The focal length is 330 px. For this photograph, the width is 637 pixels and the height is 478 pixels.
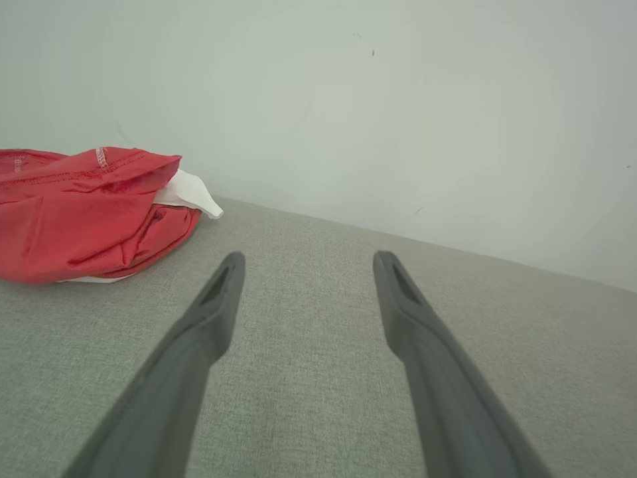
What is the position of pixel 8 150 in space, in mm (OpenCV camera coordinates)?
(-370, -107, 358)

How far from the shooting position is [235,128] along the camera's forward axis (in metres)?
0.577

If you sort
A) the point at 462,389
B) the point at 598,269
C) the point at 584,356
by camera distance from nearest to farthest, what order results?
the point at 462,389
the point at 584,356
the point at 598,269

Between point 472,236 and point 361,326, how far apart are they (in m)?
0.510

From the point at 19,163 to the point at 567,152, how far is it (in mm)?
882

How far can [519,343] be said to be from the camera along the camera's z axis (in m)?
0.327

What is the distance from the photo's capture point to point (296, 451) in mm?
188

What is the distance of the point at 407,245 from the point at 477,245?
0.996ft

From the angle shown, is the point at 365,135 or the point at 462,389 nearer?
the point at 462,389

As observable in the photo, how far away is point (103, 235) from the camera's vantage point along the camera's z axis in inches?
9.48

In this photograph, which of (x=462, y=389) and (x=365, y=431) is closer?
(x=462, y=389)

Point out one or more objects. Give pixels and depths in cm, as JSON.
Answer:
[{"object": "wall", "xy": [411, 99], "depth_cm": 57.3}]

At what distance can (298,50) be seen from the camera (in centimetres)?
53.1

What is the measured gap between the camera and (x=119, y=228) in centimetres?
24.9

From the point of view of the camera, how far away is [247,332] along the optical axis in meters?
0.250

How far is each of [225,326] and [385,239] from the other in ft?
1.369

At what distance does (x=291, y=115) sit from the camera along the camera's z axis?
57.4 cm

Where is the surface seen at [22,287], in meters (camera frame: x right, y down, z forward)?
(-0.237, 0.039, 0.238)
